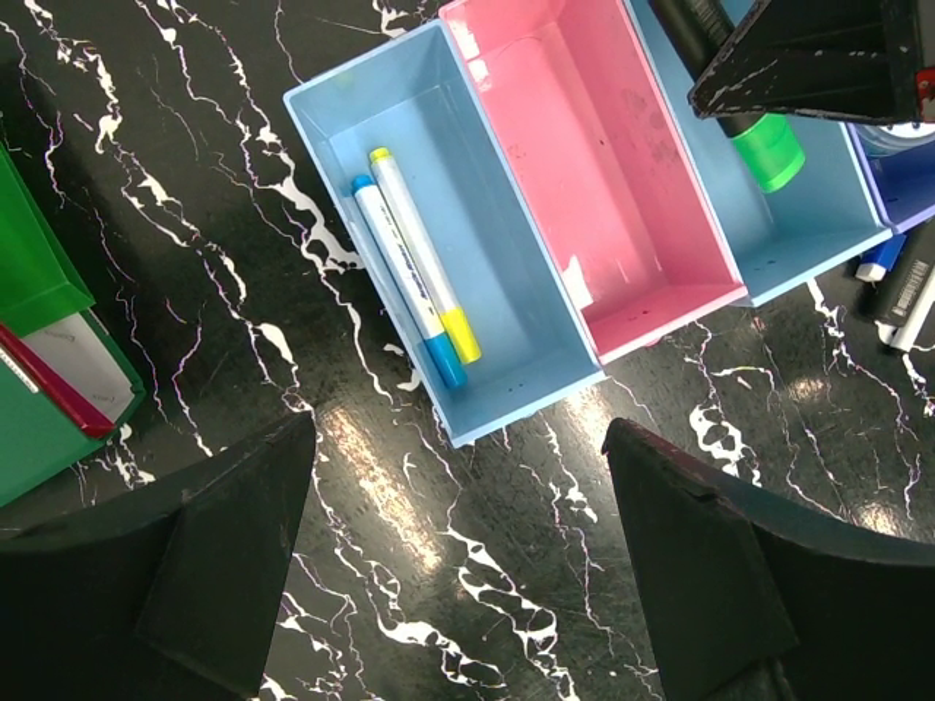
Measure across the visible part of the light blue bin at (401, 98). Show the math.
True size ≈ 16.7 cm
Edge pixels: (360, 57), (535, 411)
Size in pixels = √((535 − 360)² + (411 − 57)²) = 395 px
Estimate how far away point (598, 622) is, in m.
0.350
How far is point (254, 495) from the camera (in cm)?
10.8
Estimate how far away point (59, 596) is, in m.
0.057
